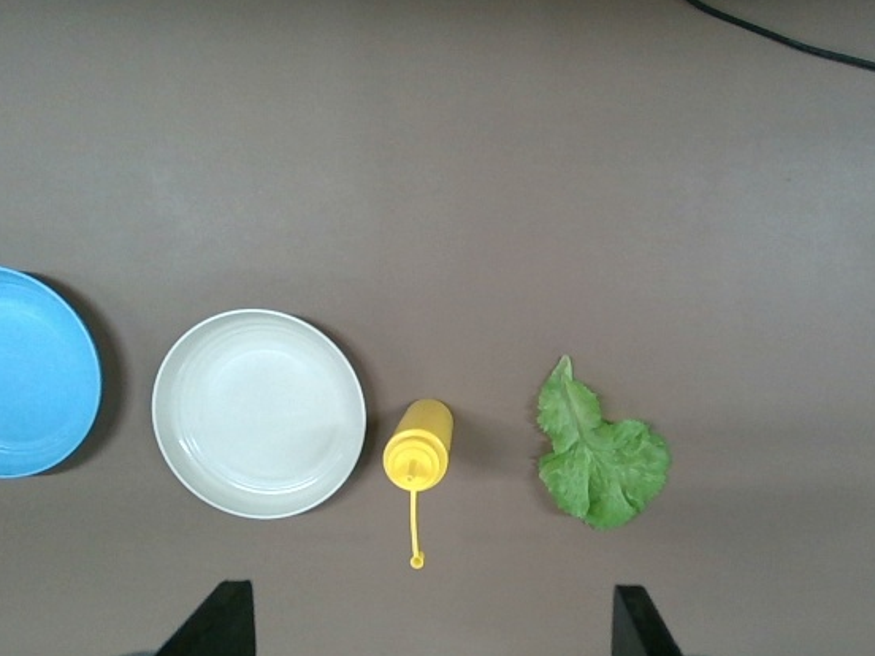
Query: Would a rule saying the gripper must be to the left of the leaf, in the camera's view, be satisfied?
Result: yes
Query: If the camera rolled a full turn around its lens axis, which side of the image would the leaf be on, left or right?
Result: right
